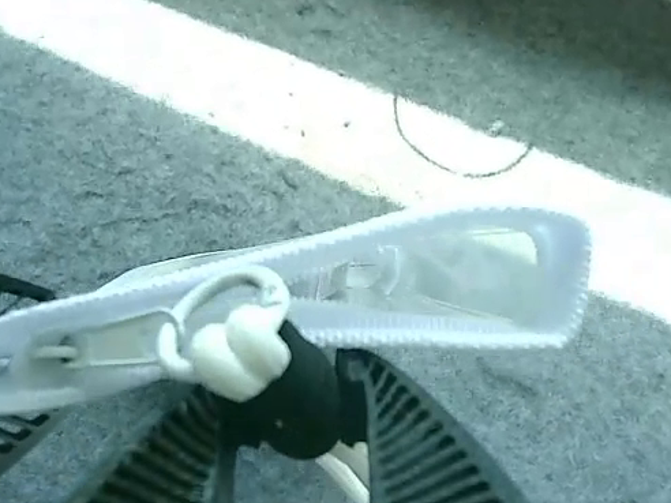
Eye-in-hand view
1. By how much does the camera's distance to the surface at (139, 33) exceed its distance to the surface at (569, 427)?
Measured from the camera, the surface at (139, 33) sits behind the surface at (569, 427) by 68mm.
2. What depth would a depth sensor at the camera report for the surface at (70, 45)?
In this image, the depth of the surface at (70, 45) is roughly 363mm.
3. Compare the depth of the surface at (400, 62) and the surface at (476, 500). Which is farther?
Of the surface at (400, 62) and the surface at (476, 500), the more distant from the viewpoint is the surface at (400, 62).
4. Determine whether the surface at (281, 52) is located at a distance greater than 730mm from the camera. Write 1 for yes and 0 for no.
0
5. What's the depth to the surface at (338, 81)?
The camera sees the surface at (338, 81) at a depth of 378mm.
